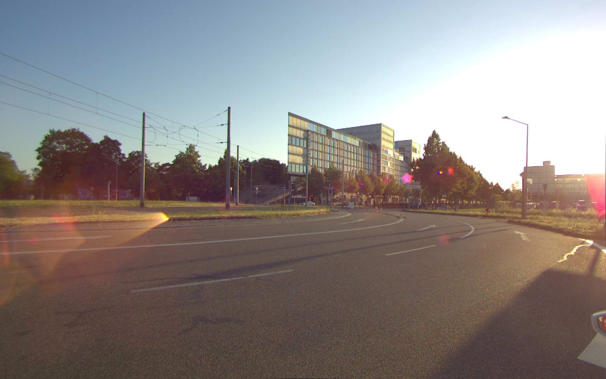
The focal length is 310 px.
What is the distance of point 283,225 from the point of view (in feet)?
45.1

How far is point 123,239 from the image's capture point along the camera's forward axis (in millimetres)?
9002

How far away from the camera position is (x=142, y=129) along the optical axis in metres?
29.4

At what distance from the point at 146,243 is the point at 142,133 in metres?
24.4

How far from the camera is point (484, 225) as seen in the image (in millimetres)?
17524

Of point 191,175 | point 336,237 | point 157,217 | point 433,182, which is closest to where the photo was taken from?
point 336,237

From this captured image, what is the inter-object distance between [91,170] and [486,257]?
287 feet

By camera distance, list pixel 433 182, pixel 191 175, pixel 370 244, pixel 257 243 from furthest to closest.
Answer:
pixel 191 175 → pixel 433 182 → pixel 370 244 → pixel 257 243

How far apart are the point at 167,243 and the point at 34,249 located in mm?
2838

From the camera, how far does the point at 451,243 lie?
9991 mm

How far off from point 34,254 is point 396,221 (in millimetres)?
15717

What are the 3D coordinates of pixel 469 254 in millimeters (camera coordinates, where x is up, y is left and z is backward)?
(-1588, -4306, -8175)

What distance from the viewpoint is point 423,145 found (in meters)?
62.2

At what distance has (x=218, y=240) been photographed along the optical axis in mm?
9264

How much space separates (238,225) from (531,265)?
10.1 metres

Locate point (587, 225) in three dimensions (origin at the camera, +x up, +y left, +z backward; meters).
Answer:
(-1.81, -15.68, -17.28)

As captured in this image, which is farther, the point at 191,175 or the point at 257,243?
the point at 191,175

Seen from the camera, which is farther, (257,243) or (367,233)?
(367,233)

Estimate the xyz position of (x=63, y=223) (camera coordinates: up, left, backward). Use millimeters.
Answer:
(-1152, 9165, -11785)

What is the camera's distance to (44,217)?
13995mm

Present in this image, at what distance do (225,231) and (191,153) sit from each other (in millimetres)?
64922

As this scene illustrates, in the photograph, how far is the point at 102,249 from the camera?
24.6 feet

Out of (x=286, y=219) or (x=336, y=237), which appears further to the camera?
(x=286, y=219)
